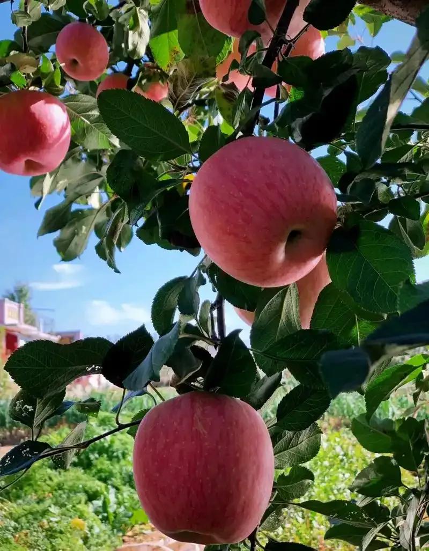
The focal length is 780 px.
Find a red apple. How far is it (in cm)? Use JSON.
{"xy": [263, 211], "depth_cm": 40.3}
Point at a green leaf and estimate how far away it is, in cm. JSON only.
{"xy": [54, 364], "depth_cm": 47.9}
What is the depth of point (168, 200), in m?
0.513
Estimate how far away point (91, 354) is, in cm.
48.0
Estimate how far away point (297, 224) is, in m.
0.404
